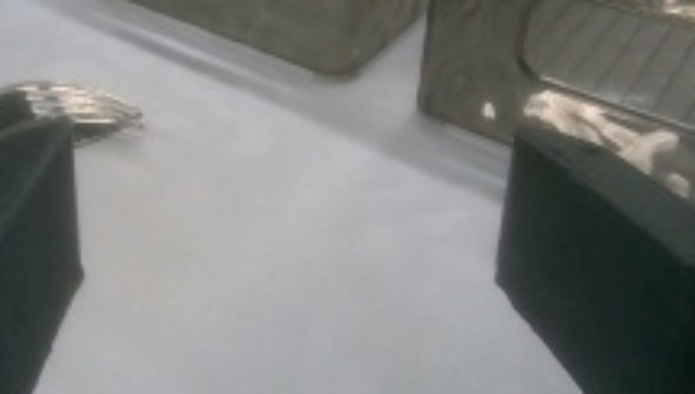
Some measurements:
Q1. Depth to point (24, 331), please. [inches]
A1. 2.8 in

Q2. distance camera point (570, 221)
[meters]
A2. 0.090 m

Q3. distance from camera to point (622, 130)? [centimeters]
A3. 22.4 cm

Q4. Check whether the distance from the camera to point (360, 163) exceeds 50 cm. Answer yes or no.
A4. No

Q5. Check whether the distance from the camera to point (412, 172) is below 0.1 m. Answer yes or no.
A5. No

